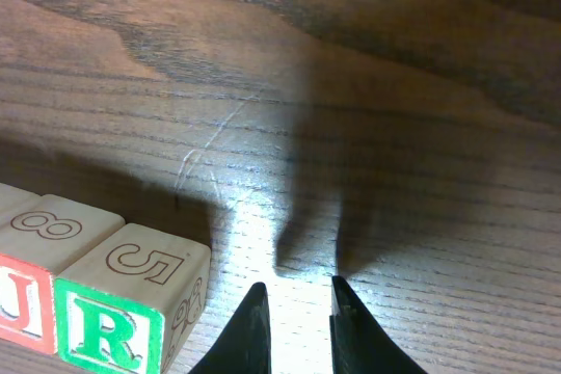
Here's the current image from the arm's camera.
How far off are the gripper fingertips from the cube located at column 130, row 292, in cm? Round it.

4 cm

